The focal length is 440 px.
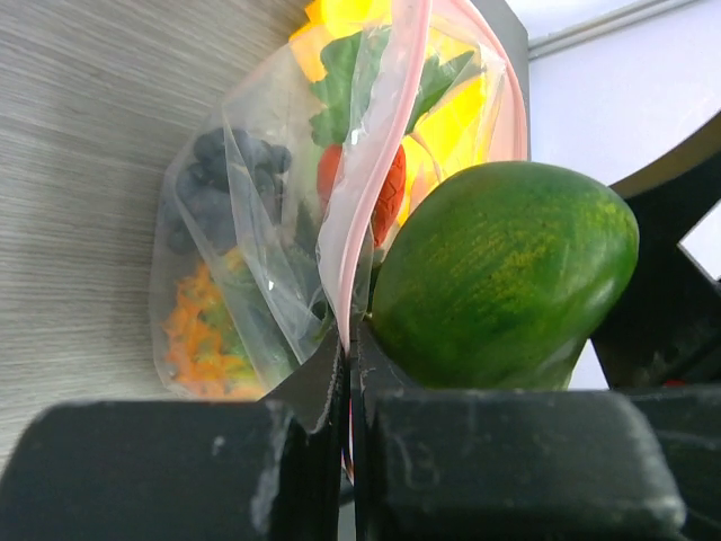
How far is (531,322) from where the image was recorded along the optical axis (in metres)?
0.109

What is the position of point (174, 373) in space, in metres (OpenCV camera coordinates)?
(-0.115, 0.062, 0.270)

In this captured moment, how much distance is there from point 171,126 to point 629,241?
28.5 cm

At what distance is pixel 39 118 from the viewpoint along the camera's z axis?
0.782 feet

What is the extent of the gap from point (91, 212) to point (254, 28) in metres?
0.201

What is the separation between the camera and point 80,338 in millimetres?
249

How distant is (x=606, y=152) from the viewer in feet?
2.640

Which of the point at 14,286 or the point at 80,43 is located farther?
the point at 80,43

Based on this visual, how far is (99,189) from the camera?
260 mm

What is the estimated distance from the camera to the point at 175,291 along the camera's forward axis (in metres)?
0.267

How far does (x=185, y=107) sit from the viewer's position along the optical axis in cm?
30.4

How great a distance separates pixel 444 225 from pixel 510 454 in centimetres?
8.9

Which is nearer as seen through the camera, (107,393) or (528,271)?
(528,271)

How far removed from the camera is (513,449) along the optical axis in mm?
31

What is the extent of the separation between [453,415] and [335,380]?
0.063 metres

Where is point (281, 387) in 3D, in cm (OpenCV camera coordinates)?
(-1.6, 2.3, 8.9)
